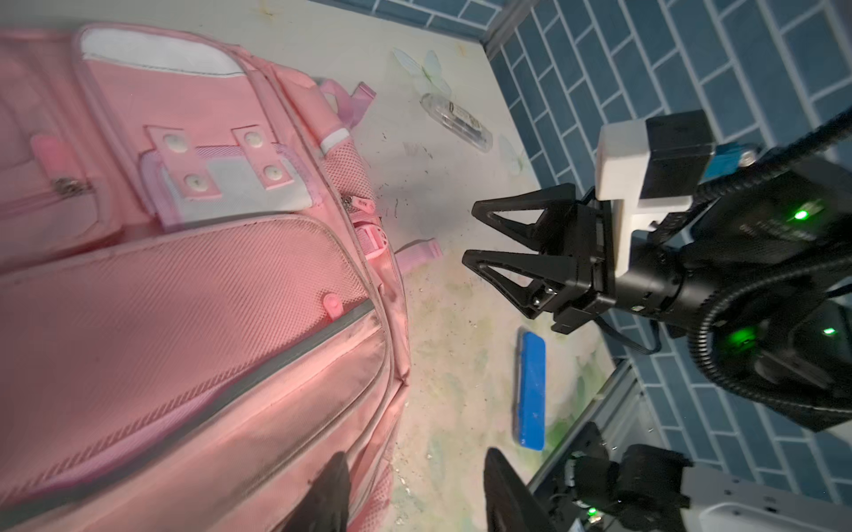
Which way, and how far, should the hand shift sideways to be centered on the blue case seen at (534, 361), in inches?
7.5 in to the right
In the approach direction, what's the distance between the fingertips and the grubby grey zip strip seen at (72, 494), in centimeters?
1.7 cm
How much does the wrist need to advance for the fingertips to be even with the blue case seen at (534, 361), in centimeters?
30.4 cm
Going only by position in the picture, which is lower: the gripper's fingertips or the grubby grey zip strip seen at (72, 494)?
The grubby grey zip strip seen at (72, 494)
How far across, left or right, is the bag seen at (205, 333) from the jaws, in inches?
4.9 in to the left
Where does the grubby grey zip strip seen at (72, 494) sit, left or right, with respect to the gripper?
Left
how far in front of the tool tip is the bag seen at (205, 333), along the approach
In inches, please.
3.6 in
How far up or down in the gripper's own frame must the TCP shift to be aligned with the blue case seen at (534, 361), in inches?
8.3 in down
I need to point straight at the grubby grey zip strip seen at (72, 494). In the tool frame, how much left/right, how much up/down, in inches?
5.7 in to the left, 1.6 in down
